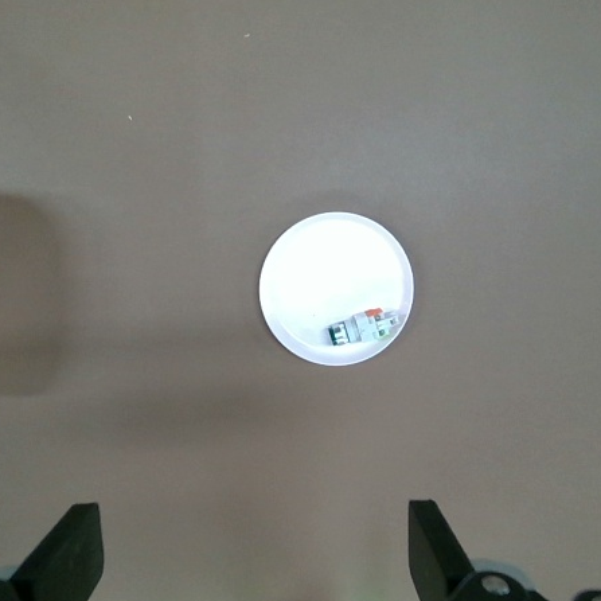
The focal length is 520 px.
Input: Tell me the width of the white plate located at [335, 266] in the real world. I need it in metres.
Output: Approximately 0.185 meters.
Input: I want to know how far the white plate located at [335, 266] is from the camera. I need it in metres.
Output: Approximately 0.633 meters.
